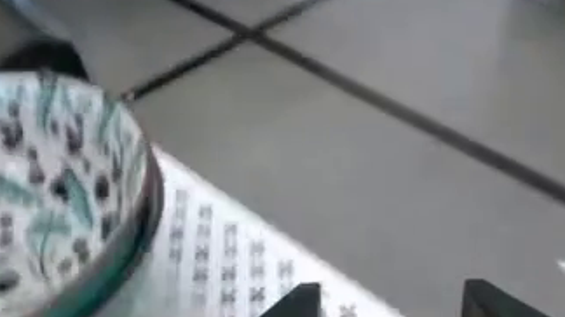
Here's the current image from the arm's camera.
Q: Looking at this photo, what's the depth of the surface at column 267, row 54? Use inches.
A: approximately 84.6 inches
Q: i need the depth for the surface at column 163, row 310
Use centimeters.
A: approximately 21.7 centimeters
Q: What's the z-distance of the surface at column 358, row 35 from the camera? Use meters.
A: approximately 2.197 meters
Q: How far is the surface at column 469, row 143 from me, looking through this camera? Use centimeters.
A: approximately 170.1 centimeters
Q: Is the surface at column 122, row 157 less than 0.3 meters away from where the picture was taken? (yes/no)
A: yes
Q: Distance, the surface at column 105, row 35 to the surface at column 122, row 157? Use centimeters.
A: approximately 228.0 centimeters
